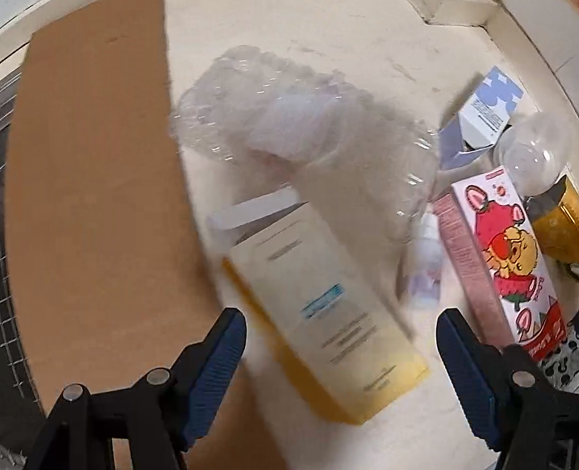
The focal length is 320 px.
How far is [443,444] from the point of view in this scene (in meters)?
0.170

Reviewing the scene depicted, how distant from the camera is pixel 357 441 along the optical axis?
0.556ft

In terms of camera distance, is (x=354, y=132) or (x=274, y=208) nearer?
(x=274, y=208)

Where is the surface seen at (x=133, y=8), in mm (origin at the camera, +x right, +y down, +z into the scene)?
(-157, -209, 219)

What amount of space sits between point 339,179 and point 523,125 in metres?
0.146

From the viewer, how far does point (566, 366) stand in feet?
0.526

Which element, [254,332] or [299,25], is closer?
[254,332]

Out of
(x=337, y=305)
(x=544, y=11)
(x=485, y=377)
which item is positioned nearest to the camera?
(x=485, y=377)

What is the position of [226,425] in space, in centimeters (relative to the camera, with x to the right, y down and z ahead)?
(-4.1, 11.1, 16.3)

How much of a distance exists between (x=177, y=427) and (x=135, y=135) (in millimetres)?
189

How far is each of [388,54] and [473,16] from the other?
0.430 ft

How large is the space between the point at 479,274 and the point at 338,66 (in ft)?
0.596

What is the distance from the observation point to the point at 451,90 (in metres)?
0.226

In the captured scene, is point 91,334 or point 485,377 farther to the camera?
point 91,334

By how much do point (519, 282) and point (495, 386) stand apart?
0.428ft

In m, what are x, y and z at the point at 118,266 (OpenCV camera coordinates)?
(-0.107, 0.019, 0.178)

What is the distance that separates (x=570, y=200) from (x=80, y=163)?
0.343 metres

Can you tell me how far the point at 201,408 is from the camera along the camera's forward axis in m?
0.076

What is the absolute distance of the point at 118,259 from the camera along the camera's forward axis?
0.178 metres

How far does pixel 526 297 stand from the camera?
15.7cm

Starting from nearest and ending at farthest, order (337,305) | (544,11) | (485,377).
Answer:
(485,377) → (337,305) → (544,11)

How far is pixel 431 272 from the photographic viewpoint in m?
0.171

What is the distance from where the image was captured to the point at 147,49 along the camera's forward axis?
210 millimetres
